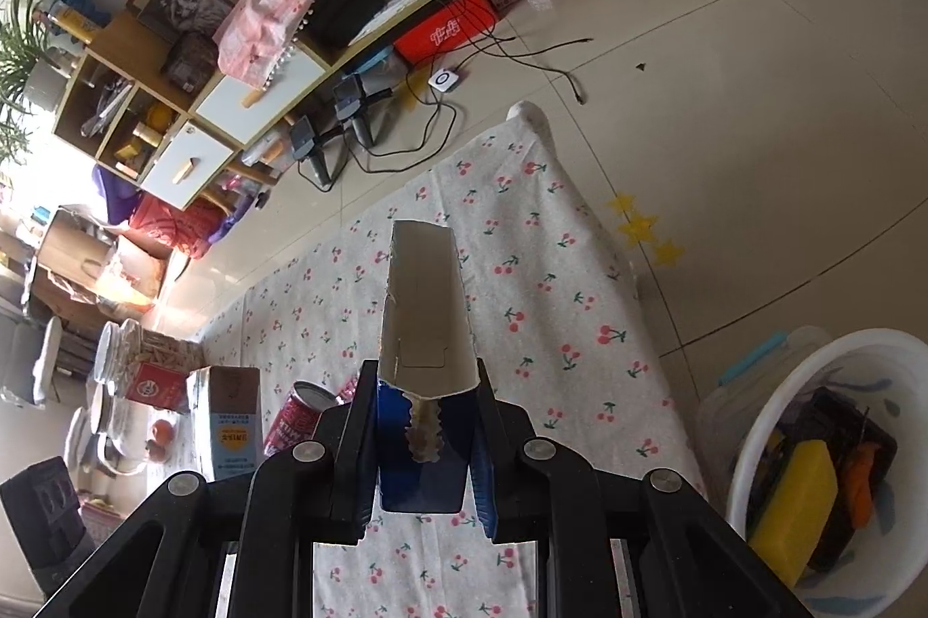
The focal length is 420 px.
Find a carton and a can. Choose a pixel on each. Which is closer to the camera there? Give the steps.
Carton: pixel (426, 387), depth ≈ 8.7 cm
Can: pixel (294, 423), depth ≈ 29.6 cm
Depths: 8.7 < 29.6
Closer: carton
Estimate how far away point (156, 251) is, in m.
1.784
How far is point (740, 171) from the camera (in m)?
0.478
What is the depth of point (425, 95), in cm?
101.5
